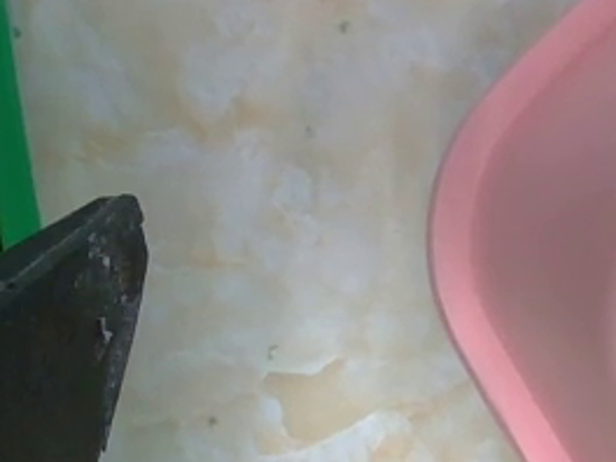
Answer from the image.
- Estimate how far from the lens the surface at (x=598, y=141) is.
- About 0.262 m.
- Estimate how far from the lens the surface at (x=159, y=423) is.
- About 0.382 m.
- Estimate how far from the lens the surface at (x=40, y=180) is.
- About 0.377 m.
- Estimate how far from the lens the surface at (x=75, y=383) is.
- About 0.129 m.
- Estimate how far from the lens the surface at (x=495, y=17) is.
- About 0.392 m.
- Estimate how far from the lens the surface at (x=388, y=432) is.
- About 0.390 m.
